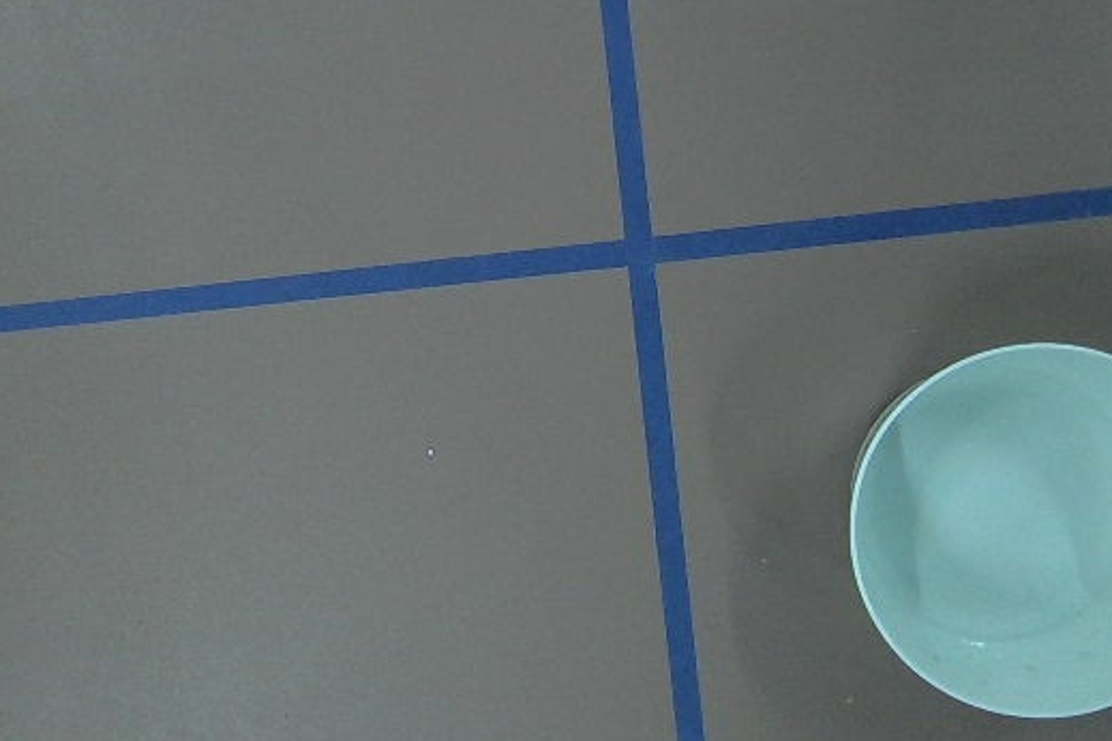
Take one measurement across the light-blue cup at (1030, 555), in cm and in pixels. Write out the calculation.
Real size: about 12.4 cm
Edges: (1030, 345), (1030, 716)
Apparent size = 716 - 345 = 371 px
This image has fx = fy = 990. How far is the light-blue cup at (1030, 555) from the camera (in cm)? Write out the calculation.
Depth = focal length * real size / apparent size = 990 * 12.4 / 371 = 33.1 cm
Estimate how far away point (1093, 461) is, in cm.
35.8
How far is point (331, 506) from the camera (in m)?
0.379
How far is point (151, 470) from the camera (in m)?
0.383
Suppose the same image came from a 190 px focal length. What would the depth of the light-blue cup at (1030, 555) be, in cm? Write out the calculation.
Depth = focal length * real size / apparent size = 190 * 12.4 / 371 = 6.4 cm
